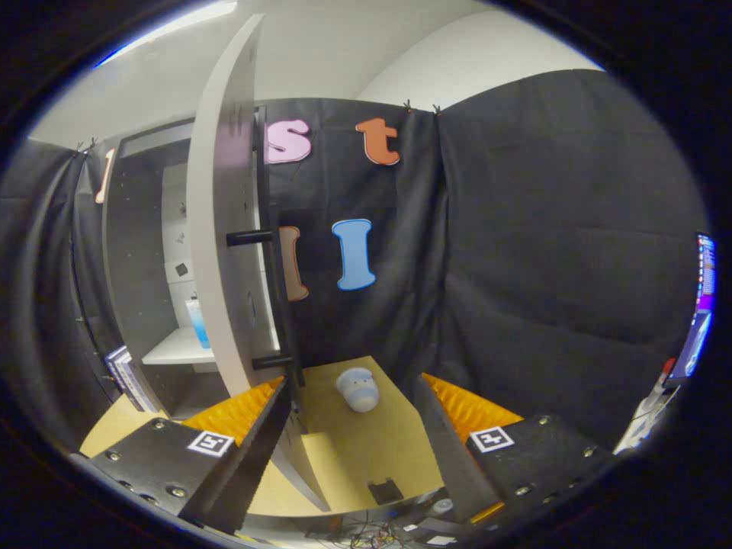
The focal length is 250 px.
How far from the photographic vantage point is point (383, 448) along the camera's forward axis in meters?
0.501

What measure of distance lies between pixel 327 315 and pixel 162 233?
72.0 centimetres

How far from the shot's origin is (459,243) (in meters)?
1.017

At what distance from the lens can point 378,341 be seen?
106.6 cm

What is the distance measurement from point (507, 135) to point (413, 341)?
3.631ft

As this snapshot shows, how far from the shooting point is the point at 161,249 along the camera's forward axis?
583 mm

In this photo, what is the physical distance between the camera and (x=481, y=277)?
932mm

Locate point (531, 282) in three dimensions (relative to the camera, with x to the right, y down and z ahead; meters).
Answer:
(0.573, 0.025, 0.732)

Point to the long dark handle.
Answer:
(277, 305)

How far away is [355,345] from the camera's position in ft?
3.425

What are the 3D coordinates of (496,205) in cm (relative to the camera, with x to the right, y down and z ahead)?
(49.4, -30.2, 82.1)

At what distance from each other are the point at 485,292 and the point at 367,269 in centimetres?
49.0

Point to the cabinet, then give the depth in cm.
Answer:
(143,252), 47.4 cm

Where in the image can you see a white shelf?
[178, 351]

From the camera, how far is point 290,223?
0.886 m

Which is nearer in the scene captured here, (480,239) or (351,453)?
(351,453)

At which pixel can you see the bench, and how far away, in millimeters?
(387, 450), 493 millimeters

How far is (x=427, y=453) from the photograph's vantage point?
46.8 centimetres

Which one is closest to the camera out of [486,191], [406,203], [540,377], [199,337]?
[199,337]

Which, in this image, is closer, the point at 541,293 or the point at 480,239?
the point at 541,293

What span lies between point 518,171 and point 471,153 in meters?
0.249
